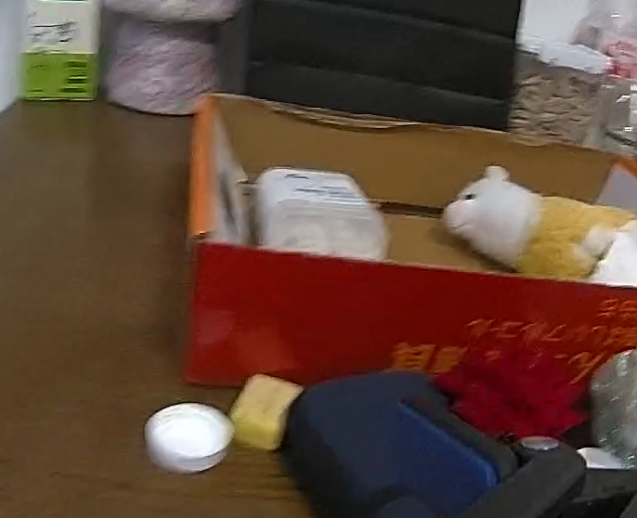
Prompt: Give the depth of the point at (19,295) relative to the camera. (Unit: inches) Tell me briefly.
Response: It's about 13.1 inches away.

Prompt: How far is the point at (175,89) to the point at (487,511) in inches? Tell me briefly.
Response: Estimated: 23.9 inches.

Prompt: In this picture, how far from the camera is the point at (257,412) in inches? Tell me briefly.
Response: Roughly 10.7 inches.

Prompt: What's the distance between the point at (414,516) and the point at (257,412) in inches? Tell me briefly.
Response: 3.3 inches

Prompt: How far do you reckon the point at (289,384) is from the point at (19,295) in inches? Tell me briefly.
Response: Just about 6.0 inches.

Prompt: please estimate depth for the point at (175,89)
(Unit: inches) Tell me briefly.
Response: 25.1 inches.

